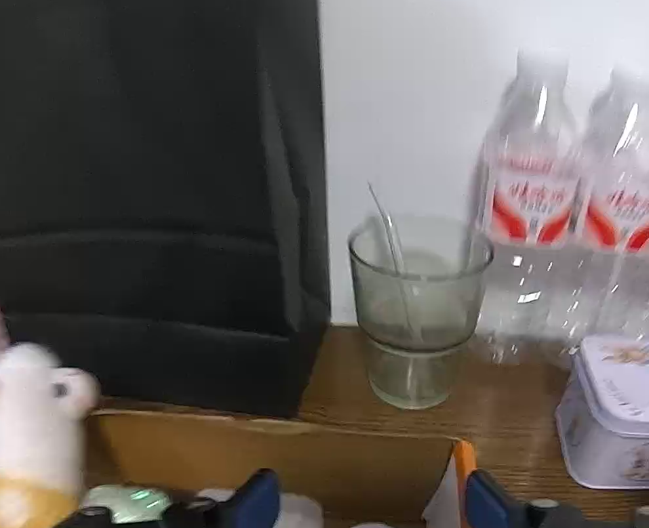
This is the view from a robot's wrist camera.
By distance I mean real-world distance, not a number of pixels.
range point 396,213 to point 518,433 ... 18 cm
straight-line distance point 162,322 to point 546,133 ... 27 cm
point 162,322 vs point 396,213 nearer ... Point 162,322
